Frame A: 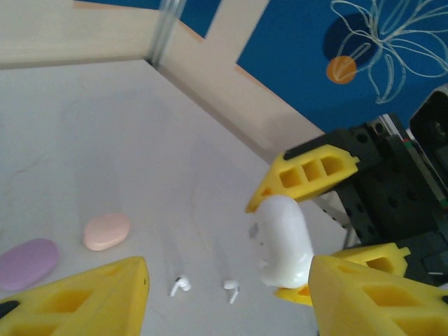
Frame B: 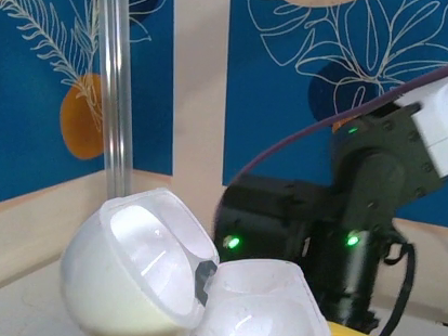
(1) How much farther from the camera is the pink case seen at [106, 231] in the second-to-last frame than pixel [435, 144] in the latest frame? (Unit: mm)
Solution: 92mm.
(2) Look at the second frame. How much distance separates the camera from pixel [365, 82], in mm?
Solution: 660mm.
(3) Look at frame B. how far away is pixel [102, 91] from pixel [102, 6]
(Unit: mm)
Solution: 156mm.
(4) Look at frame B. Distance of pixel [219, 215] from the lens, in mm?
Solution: 311mm.
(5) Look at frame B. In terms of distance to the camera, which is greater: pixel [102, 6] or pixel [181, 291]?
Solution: Pixel [102, 6].
